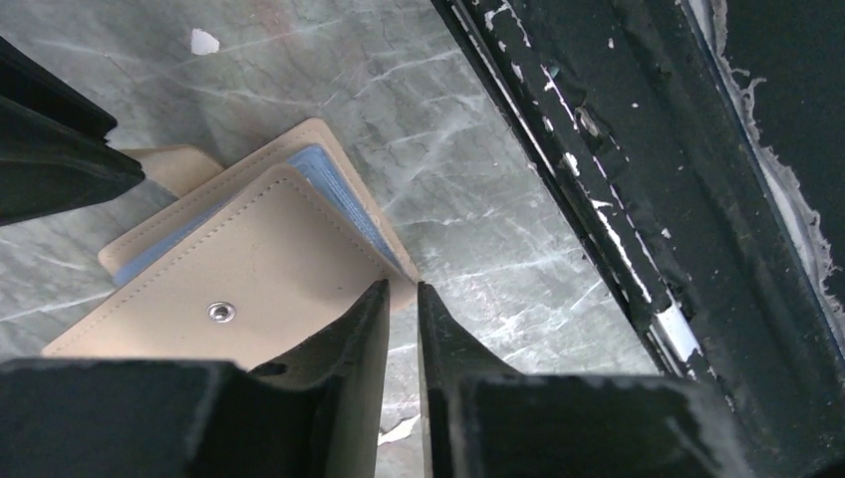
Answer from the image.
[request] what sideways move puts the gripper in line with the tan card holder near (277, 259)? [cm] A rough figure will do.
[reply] left: 4 cm
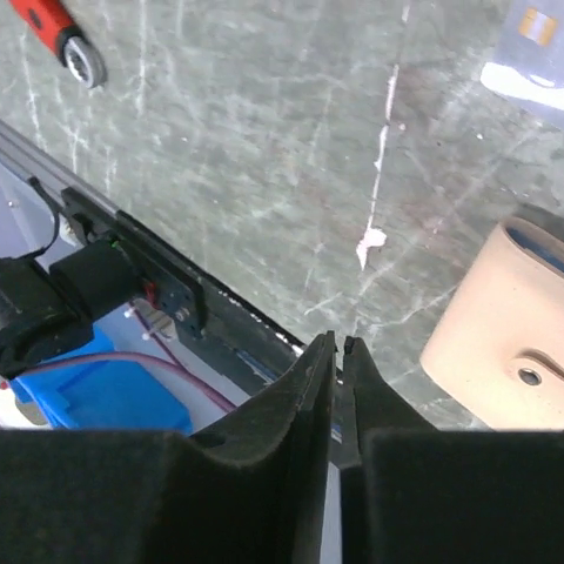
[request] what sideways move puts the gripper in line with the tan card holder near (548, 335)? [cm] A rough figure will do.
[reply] right: 8 cm
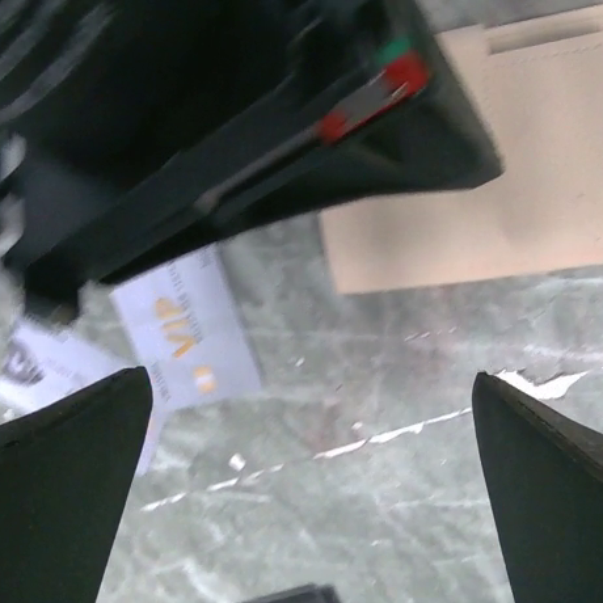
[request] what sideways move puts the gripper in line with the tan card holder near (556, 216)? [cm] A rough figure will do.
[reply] right: 8 cm
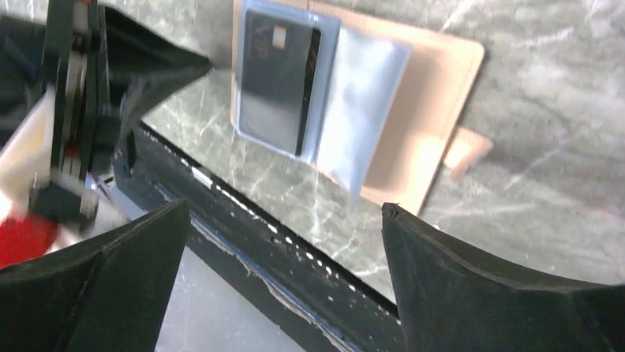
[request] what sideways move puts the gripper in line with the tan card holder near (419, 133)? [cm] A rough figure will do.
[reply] right: 7 cm
